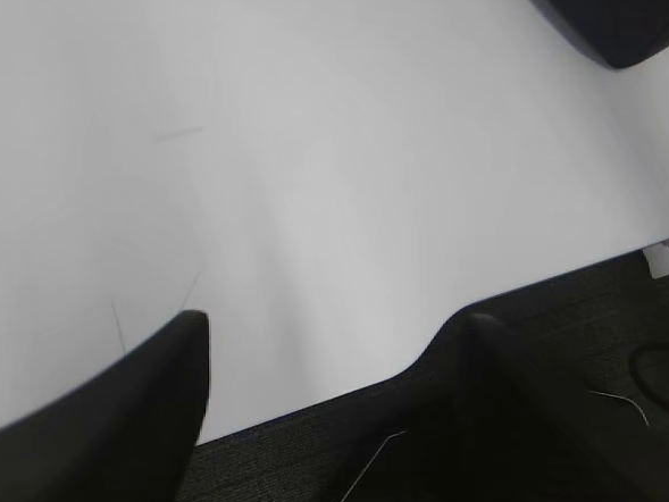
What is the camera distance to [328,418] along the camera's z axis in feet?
3.171

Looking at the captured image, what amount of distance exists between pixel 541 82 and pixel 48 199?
0.334 m

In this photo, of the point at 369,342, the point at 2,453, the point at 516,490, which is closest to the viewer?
the point at 2,453

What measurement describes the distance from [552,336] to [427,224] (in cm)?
76.8

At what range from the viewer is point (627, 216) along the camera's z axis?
358 mm

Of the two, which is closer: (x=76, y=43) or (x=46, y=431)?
(x=46, y=431)

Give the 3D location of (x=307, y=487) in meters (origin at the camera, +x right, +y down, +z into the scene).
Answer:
(-0.045, 0.391, 0.940)

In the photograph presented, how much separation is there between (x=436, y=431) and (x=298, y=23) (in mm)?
751

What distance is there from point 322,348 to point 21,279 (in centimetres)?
18.8

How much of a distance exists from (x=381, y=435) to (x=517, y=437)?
0.913 metres

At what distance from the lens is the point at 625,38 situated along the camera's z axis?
36.8 centimetres

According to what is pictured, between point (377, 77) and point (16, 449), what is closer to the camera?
point (16, 449)

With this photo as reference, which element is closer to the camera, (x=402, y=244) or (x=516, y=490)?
(x=516, y=490)

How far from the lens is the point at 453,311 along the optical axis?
0.342 metres

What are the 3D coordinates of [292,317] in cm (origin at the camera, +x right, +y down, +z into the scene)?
(-2.6, 4.0, 34.0)

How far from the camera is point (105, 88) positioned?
14.93 inches

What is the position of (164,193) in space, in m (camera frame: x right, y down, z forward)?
(-0.110, -0.037, 0.360)

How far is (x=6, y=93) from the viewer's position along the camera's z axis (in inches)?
14.80

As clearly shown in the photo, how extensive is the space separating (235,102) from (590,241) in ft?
0.813

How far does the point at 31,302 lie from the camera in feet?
1.112

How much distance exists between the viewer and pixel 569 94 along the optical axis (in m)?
0.377

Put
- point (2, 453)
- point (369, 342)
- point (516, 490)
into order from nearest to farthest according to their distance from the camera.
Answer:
point (2, 453)
point (516, 490)
point (369, 342)

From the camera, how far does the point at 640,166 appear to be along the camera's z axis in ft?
1.193
